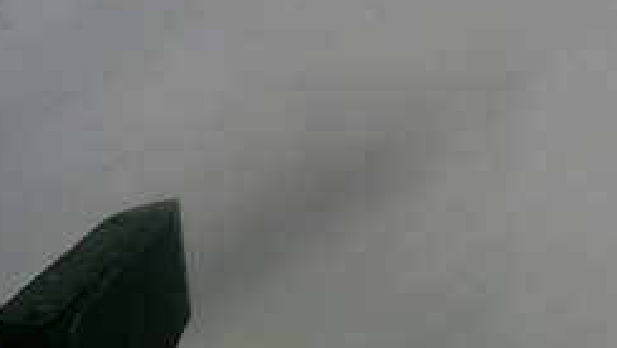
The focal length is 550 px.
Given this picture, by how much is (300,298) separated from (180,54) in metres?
0.080

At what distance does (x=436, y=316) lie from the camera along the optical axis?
6.77 inches

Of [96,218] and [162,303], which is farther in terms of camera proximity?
[96,218]

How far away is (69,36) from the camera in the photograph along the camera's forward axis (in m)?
0.153

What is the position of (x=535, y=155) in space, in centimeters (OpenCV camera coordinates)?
(7.0, -0.6, 16.4)

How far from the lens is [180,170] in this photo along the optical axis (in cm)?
16.0

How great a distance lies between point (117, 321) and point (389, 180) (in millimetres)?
102

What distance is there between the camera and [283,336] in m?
0.171

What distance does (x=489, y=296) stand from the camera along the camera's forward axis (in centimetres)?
17.2

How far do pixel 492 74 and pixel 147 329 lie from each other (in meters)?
0.120

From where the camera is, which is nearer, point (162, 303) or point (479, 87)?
point (162, 303)

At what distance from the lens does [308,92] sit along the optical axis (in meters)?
0.158

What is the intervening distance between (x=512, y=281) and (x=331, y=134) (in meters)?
0.076

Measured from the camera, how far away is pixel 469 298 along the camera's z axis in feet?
0.562

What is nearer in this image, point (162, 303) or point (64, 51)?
point (162, 303)

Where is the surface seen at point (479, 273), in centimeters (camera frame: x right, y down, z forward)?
(5.5, 3.2, 17.0)

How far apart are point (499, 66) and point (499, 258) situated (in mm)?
60

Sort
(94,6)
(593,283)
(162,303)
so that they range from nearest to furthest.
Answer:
(162,303)
(94,6)
(593,283)

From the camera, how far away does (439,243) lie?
0.550ft

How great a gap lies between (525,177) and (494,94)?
2.8 centimetres

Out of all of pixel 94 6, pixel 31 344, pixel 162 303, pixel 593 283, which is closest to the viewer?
pixel 31 344

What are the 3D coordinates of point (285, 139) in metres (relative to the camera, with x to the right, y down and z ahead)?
(-0.006, -0.010, 0.160)

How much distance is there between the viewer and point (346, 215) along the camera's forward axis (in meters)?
0.165
